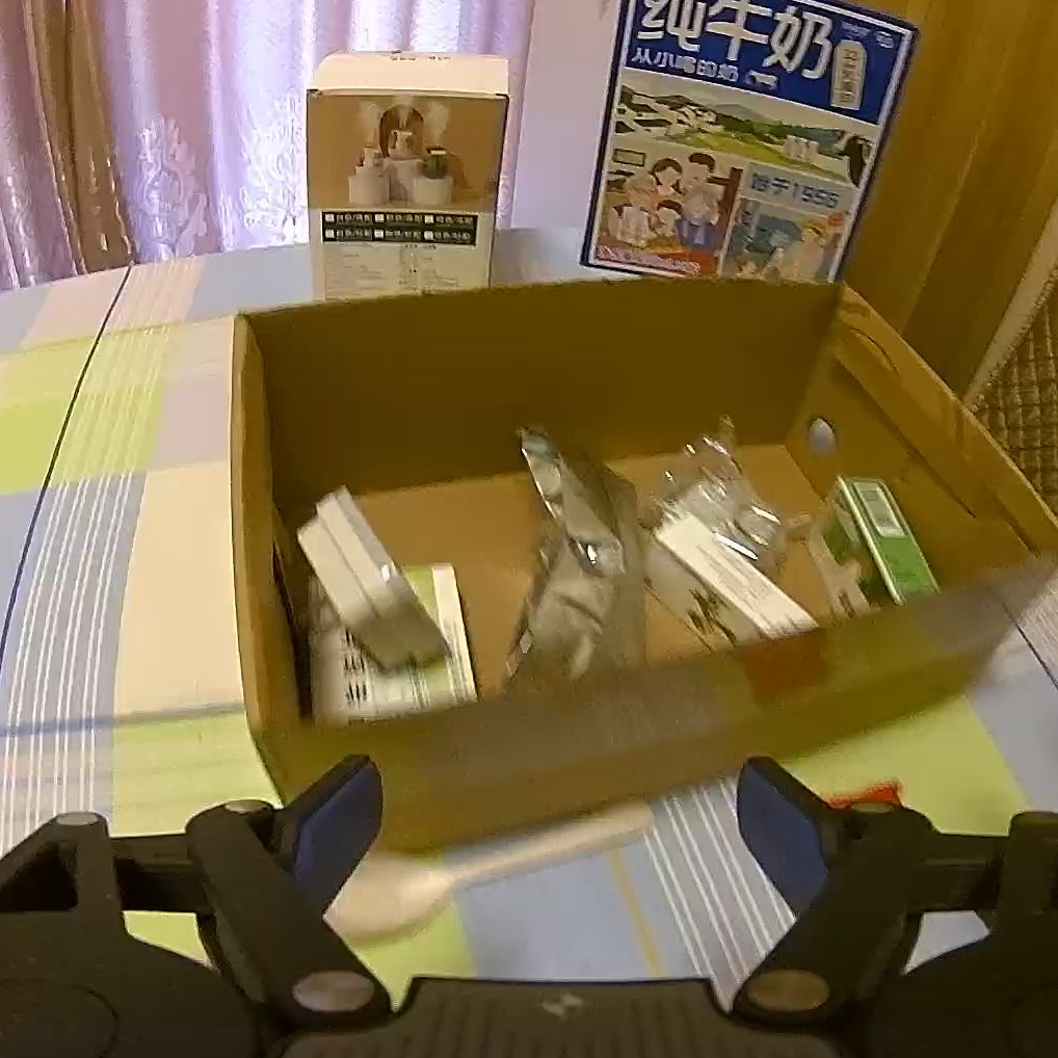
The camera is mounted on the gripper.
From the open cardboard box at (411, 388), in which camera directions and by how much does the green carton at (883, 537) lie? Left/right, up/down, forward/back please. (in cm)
Right 24.3 cm, then down 7.4 cm, then forward 0.4 cm.
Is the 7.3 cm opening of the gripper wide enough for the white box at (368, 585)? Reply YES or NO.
YES.
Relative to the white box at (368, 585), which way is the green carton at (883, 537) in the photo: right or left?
Right.
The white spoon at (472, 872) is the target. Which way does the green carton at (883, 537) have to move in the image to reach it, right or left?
Left.
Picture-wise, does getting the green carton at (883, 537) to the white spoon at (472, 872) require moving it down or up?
Down.
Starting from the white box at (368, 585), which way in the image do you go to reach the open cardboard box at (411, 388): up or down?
Up.
